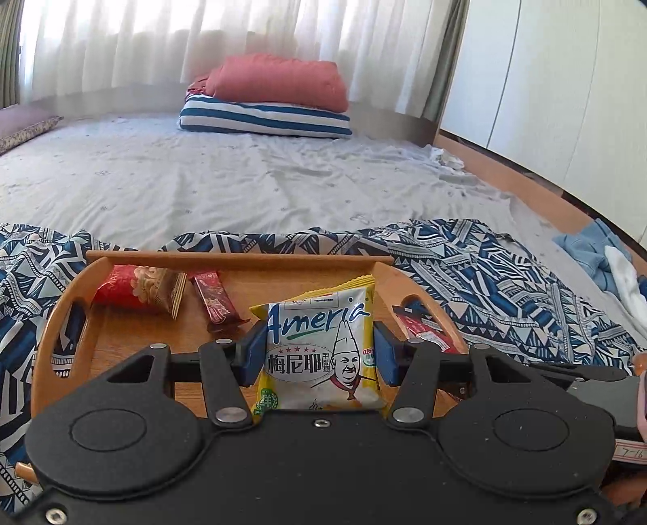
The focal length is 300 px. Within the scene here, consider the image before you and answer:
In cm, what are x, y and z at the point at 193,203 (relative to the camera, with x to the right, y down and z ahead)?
(-21.5, -8.5, 46.6)

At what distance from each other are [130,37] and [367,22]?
1.12 m

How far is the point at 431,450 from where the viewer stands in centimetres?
4.8

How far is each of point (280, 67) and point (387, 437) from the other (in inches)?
47.24

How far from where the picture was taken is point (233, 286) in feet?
1.00

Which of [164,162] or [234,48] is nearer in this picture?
[164,162]

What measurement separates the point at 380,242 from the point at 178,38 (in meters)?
1.28

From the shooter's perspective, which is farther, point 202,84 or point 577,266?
point 202,84

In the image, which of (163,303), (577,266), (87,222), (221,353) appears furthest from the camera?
(577,266)

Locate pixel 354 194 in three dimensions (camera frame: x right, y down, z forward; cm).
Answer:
(6.9, -13.1, 64.5)

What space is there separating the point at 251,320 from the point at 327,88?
103.1cm

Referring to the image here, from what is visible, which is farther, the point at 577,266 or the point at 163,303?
the point at 577,266

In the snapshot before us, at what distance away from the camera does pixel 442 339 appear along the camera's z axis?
0.908 feet

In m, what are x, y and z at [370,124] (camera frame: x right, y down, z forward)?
(0.256, -0.693, 1.497)

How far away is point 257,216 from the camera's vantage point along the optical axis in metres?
0.46

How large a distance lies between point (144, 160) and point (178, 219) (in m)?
0.33

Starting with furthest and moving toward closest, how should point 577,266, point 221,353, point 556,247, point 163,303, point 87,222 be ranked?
1. point 556,247
2. point 577,266
3. point 87,222
4. point 163,303
5. point 221,353

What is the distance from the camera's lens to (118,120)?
37.36 inches

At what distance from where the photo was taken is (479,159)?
3.888 ft

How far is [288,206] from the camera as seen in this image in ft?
1.66

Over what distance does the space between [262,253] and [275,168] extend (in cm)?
39.3

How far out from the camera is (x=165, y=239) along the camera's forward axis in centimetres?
35.2

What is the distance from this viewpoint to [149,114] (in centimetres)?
106.1
